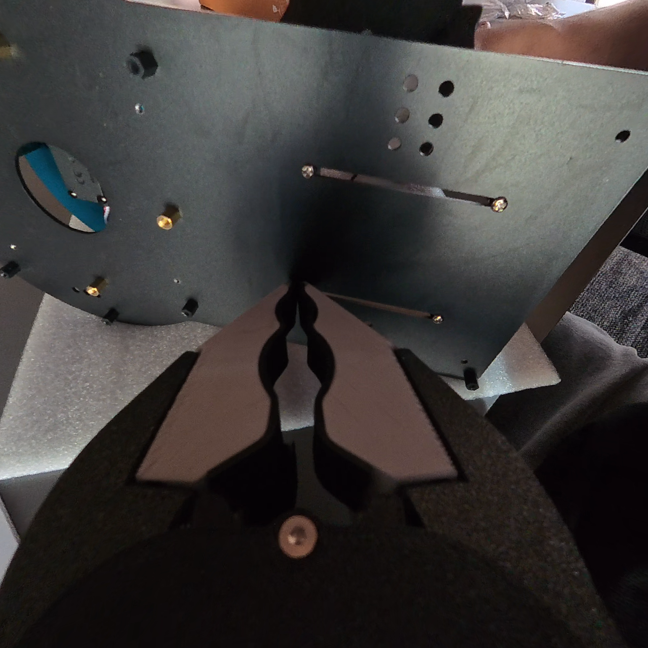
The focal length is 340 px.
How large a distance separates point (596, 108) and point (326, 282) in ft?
0.316

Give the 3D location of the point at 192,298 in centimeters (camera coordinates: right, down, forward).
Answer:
(-6.9, -1.3, 17.2)

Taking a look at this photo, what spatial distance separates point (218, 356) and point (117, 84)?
3.69 inches

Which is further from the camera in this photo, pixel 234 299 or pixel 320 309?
pixel 234 299

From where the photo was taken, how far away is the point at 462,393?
0.598 feet

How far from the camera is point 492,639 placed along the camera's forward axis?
0.145 ft

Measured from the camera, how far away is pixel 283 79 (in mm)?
96

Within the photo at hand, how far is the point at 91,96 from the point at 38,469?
0.163 metres

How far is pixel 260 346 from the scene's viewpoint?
9.5 centimetres

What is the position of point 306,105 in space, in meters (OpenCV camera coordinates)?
(-0.006, -0.065, 0.099)

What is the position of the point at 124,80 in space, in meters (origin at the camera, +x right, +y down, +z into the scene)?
(-0.063, -0.077, 0.101)

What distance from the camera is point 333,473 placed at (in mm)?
75

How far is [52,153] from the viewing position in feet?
0.411

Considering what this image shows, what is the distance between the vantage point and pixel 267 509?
0.494 feet

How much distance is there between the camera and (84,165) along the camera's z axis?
0.124m

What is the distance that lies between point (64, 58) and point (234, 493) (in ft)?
0.441

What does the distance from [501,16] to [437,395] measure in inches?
25.79

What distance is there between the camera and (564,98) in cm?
9.3

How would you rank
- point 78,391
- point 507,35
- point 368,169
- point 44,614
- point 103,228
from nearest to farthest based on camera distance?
point 44,614 < point 368,169 < point 103,228 < point 78,391 < point 507,35

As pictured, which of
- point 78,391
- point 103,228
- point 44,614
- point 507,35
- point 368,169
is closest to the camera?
point 44,614

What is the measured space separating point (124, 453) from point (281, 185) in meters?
0.094

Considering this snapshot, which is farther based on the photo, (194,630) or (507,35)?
(507,35)

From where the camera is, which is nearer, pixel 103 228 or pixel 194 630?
pixel 194 630
